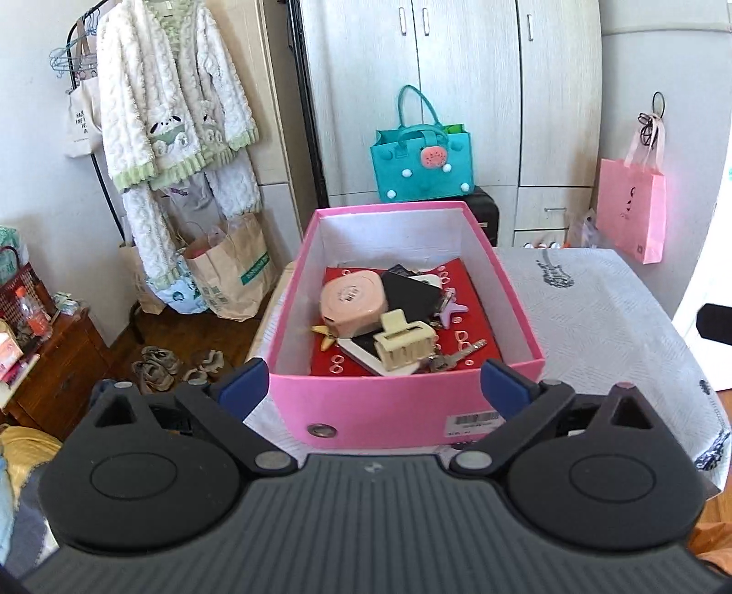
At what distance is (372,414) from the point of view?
248 millimetres

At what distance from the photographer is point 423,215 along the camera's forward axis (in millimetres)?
462

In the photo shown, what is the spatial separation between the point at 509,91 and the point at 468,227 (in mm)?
868

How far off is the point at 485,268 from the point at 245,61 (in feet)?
3.924

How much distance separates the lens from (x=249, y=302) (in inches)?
48.45

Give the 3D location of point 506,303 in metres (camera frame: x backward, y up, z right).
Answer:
(-0.302, -0.018, 0.127)

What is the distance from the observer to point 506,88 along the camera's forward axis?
37.80 inches

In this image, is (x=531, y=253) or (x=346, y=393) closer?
(x=346, y=393)

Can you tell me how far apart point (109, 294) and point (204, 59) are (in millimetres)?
1097

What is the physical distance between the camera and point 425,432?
267 millimetres

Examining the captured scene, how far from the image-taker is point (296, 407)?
249 mm

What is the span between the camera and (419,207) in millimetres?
454

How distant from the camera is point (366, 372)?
34.6 centimetres

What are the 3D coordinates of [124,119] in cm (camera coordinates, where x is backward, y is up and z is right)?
(-63.5, 42.8, -64.1)

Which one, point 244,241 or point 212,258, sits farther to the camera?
point 244,241

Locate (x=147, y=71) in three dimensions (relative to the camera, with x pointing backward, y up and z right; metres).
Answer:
(-0.660, 0.596, -0.627)

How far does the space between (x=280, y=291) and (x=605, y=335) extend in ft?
1.520

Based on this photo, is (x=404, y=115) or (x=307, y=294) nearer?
(x=307, y=294)

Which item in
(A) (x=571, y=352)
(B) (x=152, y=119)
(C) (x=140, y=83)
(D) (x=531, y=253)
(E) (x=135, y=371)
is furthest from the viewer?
(E) (x=135, y=371)

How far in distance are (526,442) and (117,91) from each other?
1.028 metres

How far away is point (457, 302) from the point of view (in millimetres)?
409

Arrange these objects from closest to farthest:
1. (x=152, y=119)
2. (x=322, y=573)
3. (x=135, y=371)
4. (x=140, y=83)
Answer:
(x=322, y=573), (x=140, y=83), (x=152, y=119), (x=135, y=371)

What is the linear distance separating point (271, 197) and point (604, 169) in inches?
50.55
